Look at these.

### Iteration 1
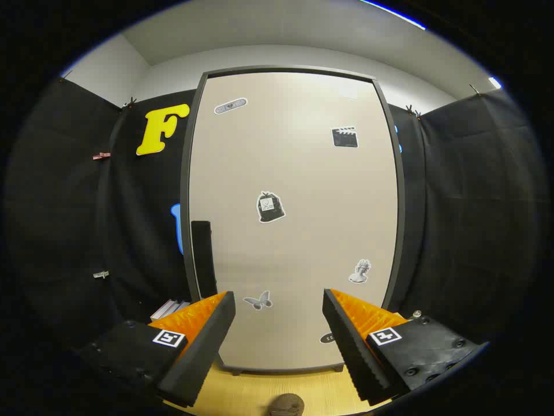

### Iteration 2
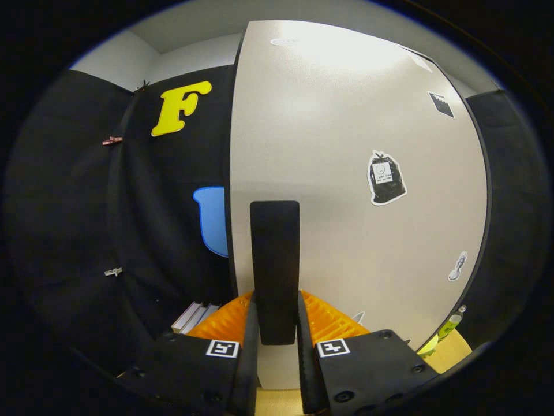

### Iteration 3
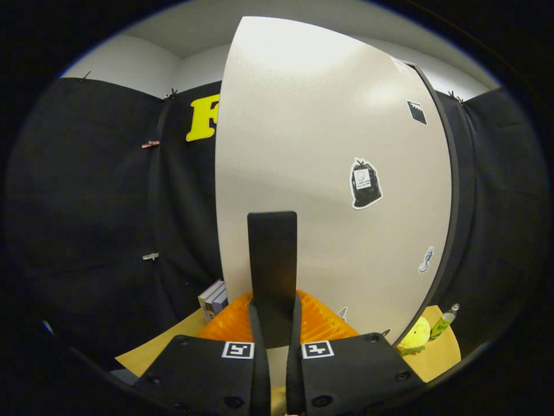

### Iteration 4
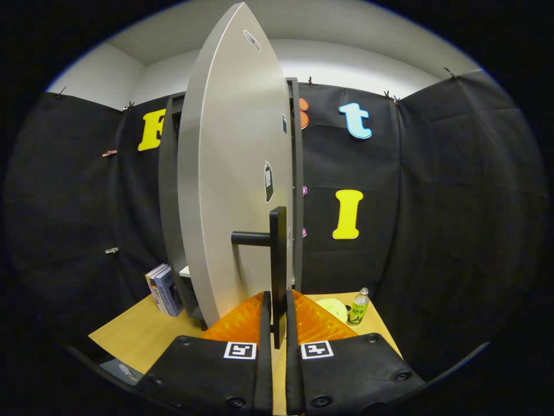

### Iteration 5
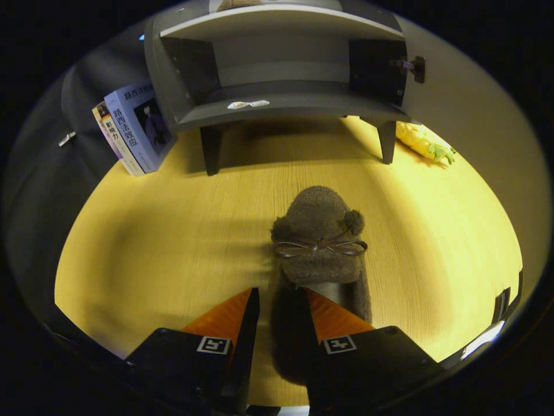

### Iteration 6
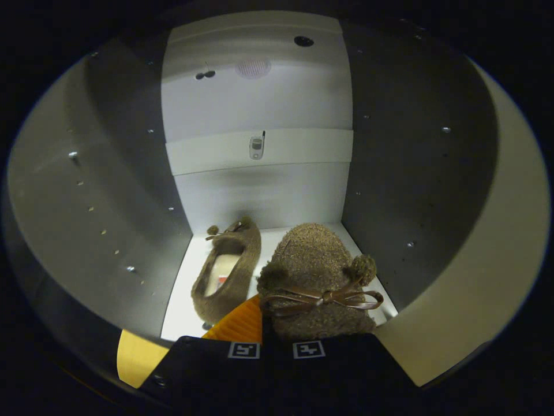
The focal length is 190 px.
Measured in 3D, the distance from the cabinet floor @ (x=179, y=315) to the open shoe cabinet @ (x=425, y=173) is 15.6 inches.
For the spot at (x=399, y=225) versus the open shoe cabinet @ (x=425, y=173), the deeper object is the spot at (x=399, y=225).
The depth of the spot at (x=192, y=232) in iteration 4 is 3.7 inches.
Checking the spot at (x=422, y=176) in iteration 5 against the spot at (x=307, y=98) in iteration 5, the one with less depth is the spot at (x=307, y=98) in iteration 5.
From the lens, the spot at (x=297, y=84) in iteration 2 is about 6.4 inches away.
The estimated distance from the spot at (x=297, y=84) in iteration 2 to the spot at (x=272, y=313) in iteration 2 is 9.5 inches.
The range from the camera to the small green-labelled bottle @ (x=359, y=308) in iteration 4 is 20.4 inches.
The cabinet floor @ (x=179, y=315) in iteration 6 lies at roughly 8.5 inches from the camera.
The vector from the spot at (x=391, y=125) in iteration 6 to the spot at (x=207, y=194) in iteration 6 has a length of 13.5 inches.
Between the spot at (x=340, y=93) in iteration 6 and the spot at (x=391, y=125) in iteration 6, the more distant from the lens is the spot at (x=340, y=93) in iteration 6.
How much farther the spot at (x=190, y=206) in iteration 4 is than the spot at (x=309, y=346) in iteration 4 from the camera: 1.4 inches.
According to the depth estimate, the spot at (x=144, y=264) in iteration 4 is 34.5 inches from the camera.
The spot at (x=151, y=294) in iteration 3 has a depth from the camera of 28.6 inches.
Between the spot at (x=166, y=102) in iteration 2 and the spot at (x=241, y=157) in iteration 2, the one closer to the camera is the spot at (x=241, y=157) in iteration 2.
